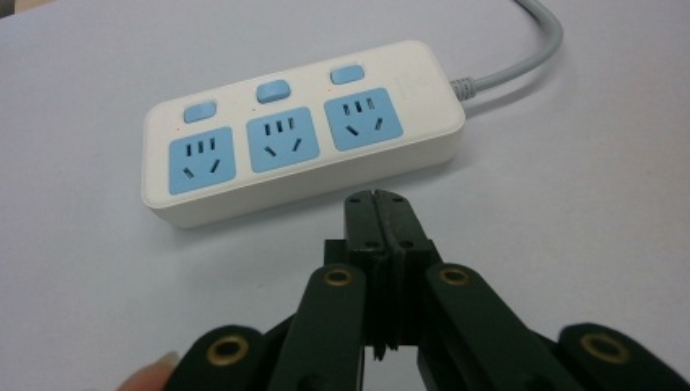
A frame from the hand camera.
The strip at <301, 153> and the surface at <607, 121>: how much farther off is the second one in centimetres? Tell me briefly.
Roughly 3.2 cm.

The surface at <52, 225> and the surface at <249, 36>: how much farther off is the second one in centimetres? Tell me briefly.
Roughly 6.4 cm.

The surface at <347, 298> and the surface at <90, 258>: how much farther off is the second one in centimetres? Tell me briefly.
Roughly 12.7 cm.

what depth is the surface at <168, 359> at
Answer in centimetres. Tell me briefly.
Depth: 16.4 cm.

I'm wondering how far the surface at <168, 359> is from the strip at <301, 153>. Answer in centimetres. Tell me briefly.
approx 11.5 cm

Depth estimate for the surface at <532, 35>, please. Answer in centimetres. Tell me briefly.
24.1 cm, roughly.

Could you work out the distance between the surface at <607, 121> and the surface at <90, 258> in centimetres? Tell me briefly.
Looks like 30.4 cm.

